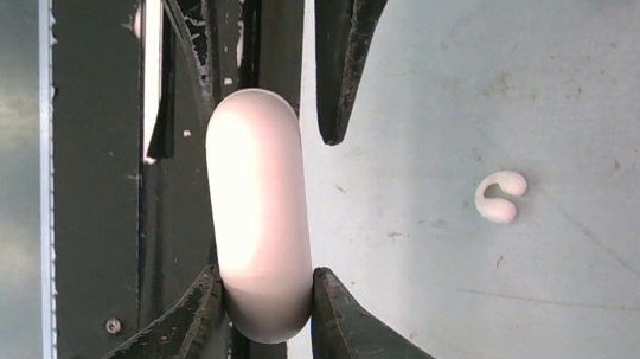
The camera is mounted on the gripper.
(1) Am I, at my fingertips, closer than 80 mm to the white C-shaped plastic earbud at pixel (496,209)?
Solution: No
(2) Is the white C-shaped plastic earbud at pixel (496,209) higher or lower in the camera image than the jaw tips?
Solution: Higher
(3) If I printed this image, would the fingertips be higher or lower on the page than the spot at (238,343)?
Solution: Higher
